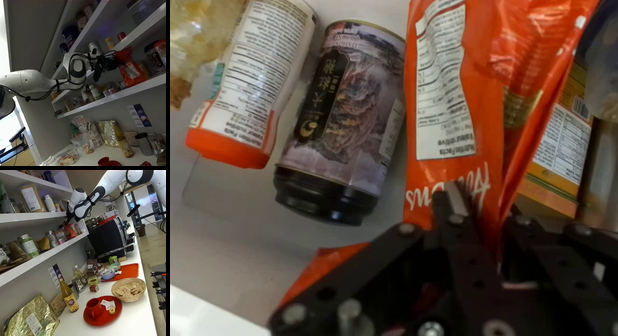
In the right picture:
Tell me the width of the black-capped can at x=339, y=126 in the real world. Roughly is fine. Roughly 9 cm.
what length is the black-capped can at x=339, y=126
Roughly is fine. Roughly 16 cm.
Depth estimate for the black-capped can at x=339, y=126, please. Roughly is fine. Roughly 26 cm.
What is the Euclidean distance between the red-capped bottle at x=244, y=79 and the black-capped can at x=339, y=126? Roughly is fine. Roughly 7 cm.
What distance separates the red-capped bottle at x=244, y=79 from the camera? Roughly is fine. Roughly 24 cm.
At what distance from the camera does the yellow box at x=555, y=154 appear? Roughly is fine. Roughly 23 cm.
